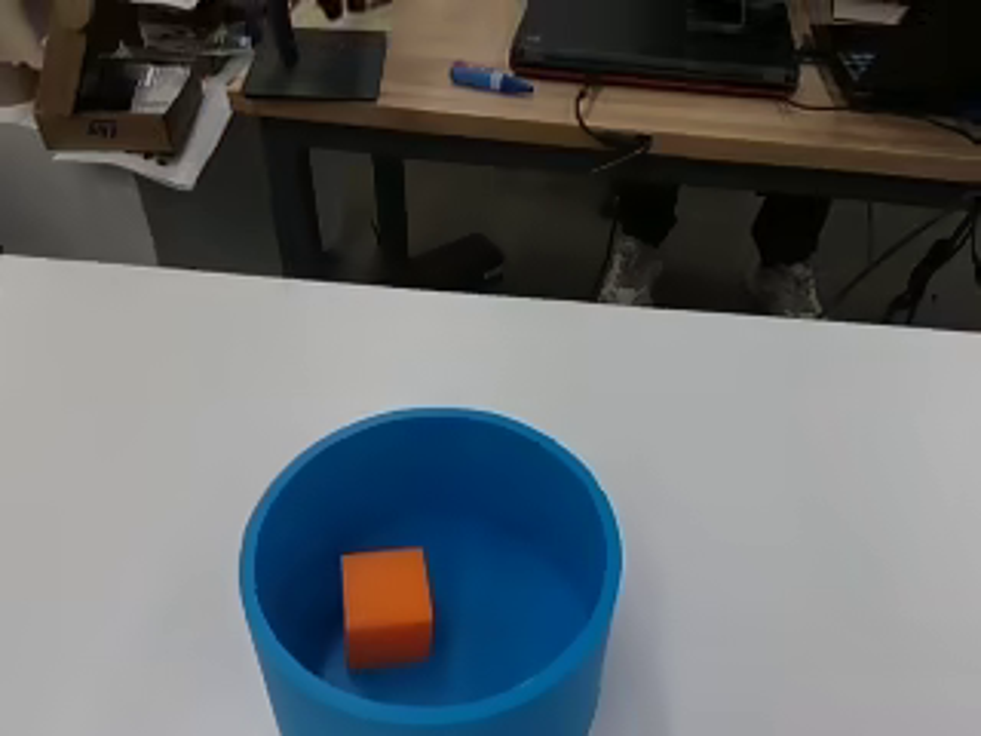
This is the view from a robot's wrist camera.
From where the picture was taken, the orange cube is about 18 inches away.
